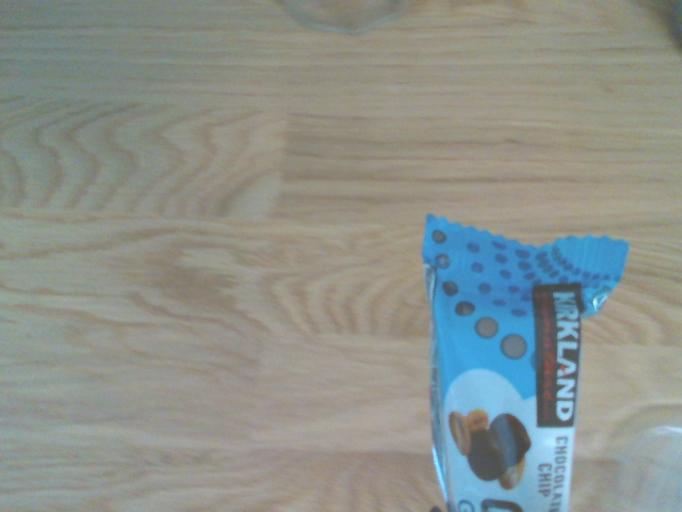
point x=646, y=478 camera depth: 27.8 centimeters
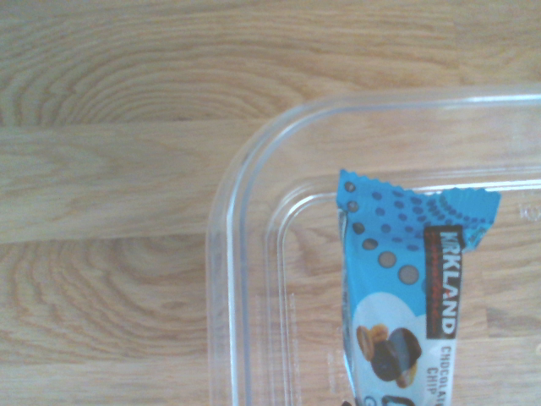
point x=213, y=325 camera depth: 21.8 centimeters
